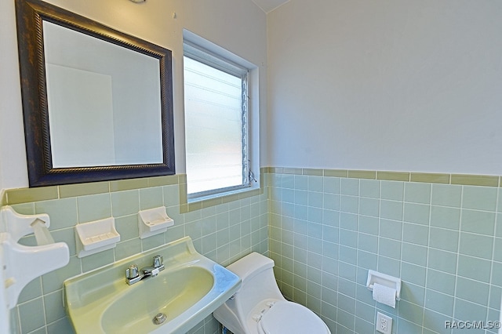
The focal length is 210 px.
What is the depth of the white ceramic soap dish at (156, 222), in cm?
101.5
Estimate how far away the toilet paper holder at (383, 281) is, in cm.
126.8
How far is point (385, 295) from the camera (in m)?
1.199
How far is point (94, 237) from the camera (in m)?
0.845
